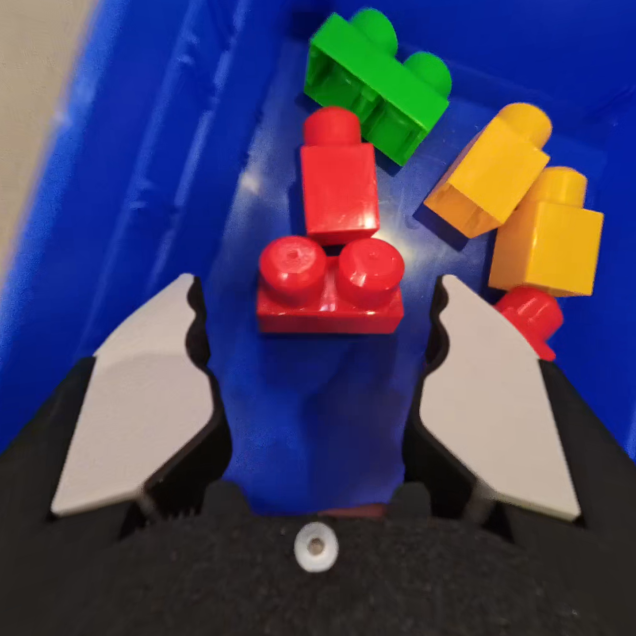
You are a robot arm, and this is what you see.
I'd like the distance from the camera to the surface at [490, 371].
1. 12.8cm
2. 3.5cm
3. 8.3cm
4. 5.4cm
3
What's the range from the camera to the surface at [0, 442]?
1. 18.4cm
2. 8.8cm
2
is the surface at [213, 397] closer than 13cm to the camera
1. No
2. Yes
2
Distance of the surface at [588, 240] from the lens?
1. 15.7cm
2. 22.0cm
1
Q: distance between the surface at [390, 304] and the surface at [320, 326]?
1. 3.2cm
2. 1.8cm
1
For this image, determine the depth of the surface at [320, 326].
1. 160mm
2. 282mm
1
